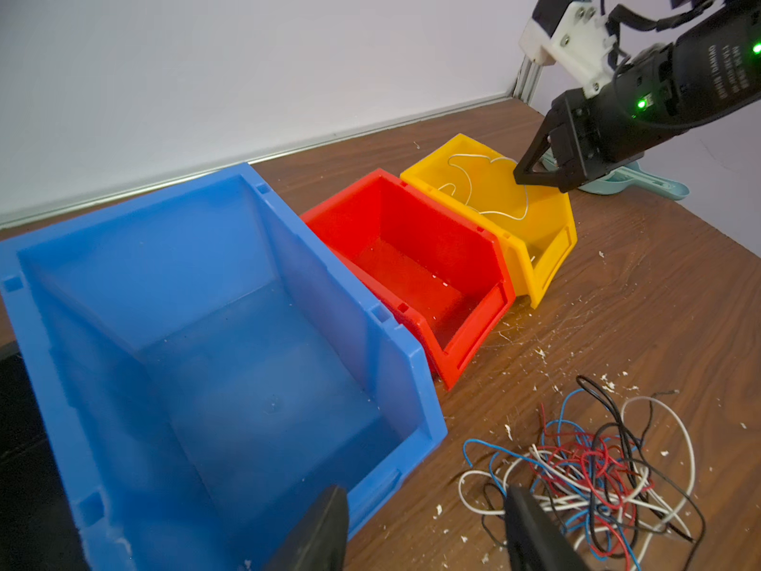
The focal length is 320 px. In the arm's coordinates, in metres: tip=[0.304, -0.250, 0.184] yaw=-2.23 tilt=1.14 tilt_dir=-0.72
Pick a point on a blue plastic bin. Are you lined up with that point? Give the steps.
Blue plastic bin: at (232, 383)
Where the gripper would land if lowered vertically: (391, 544)
Error right in the image ≈ -0.140 m
Error up in the image ≈ 0.102 m
Image right, in the arm's axes = (cos(yaw), sin(yaw)) = (cos(-2.23), sin(-2.23)) = (-0.612, -0.790)
Image up, in the arm's axes = (-sin(yaw), cos(yaw)) = (0.790, -0.612)
Move = error right · image right + error up · image up = -0.140 · (-0.612, -0.790) + 0.102 · (0.790, -0.612) = (0.166, 0.048) m
Goal = tip + move = (0.304, -0.250) + (0.166, 0.048) = (0.470, -0.202) m
Length of the move = √(0.166² + 0.048²) = 0.173 m
Lined up (within 0.02 m)? 0.173 ≥ 0.02, so no
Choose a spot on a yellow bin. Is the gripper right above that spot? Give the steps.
Yellow bin: at (463, 175)
Where the gripper would land if lowered vertically: (391, 544)
Error right in the image ≈ 0.068 m
Error up in the image ≈ 0.361 m
Image right, in the arm's axes = (cos(yaw), sin(yaw)) = (cos(-2.23), sin(-2.23)) = (-0.612, -0.790)
Image up, in the arm's axes = (-sin(yaw), cos(yaw)) = (0.790, -0.612)
Move = error right · image right + error up · image up = 0.068 · (-0.612, -0.790) + 0.361 · (0.790, -0.612) = (0.244, -0.275) m
Goal = tip + move = (0.304, -0.250) + (0.244, -0.275) = (0.548, -0.525) m
Length of the move = √(0.244² + (-0.275)²) = 0.368 m
Lined up (within 0.02 m)? 0.368 ≥ 0.02, so no
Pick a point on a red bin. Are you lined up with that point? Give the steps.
Red bin: at (428, 260)
Where the gripper would land if lowered vertically: (391, 544)
Error right in the image ≈ 0.025 m
Error up in the image ≈ 0.240 m
Image right, in the arm's axes = (cos(yaw), sin(yaw)) = (cos(-2.23), sin(-2.23)) = (-0.612, -0.790)
Image up, in the arm's axes = (-sin(yaw), cos(yaw)) = (0.790, -0.612)
Move = error right · image right + error up · image up = 0.025 · (-0.612, -0.790) + 0.240 · (0.790, -0.612) = (0.174, -0.167) m
Goal = tip + move = (0.304, -0.250) + (0.174, -0.167) = (0.478, -0.417) m
Length of the move = √(0.174² + (-0.167)²) = 0.241 m
Lined up (within 0.02 m)? 0.241 ≥ 0.02, so no
